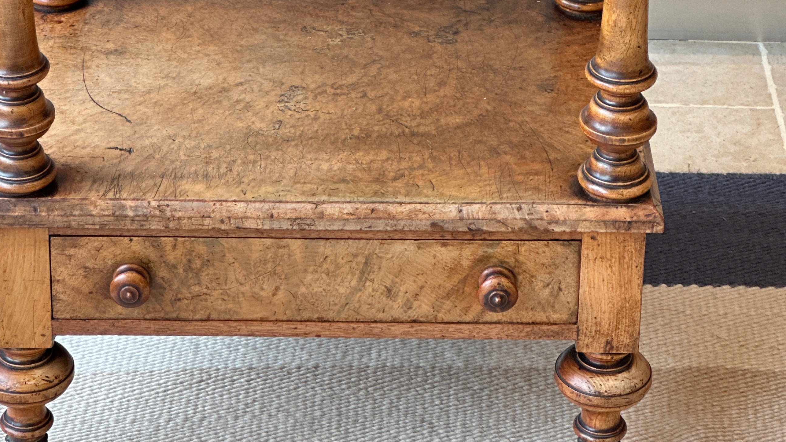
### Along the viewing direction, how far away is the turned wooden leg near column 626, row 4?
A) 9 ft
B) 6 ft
B

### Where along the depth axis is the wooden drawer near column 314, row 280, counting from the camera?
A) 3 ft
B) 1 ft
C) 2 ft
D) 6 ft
D

